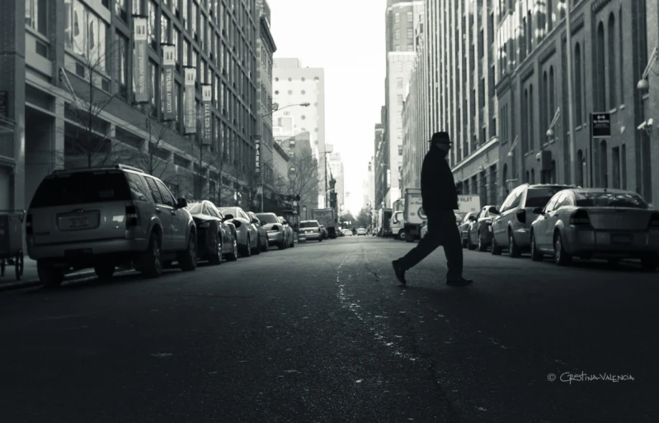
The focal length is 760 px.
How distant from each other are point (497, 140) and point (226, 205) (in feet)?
60.4

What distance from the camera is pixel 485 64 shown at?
55000mm

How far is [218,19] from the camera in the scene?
56.5m

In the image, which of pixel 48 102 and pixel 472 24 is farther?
pixel 472 24

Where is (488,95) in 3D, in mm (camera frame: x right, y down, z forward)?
(11196, -8150, 53500)

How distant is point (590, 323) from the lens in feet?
21.5

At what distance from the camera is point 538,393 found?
13.8 feet

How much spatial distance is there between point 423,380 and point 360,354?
2.90ft

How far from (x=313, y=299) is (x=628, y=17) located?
22372 mm

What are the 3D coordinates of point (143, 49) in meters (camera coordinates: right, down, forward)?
(-8.05, -7.00, 33.00)

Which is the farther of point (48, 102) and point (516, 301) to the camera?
point (48, 102)

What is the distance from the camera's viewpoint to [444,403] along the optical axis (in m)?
4.00

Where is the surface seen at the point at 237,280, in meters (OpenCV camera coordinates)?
(-1.43, 1.06, 11.75)

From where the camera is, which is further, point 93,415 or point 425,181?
point 425,181

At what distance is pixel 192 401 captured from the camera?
4.14m

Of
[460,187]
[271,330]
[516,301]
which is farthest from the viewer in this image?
[460,187]

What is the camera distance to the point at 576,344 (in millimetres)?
5590

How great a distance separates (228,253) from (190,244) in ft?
13.4

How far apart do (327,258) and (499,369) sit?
1444 cm

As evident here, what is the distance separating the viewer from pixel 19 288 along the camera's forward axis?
12430 mm

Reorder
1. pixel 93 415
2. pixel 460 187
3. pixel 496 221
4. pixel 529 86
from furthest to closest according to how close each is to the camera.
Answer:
1. pixel 460 187
2. pixel 529 86
3. pixel 496 221
4. pixel 93 415

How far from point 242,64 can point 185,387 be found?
65.7 metres

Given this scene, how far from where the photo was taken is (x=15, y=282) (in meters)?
12.6
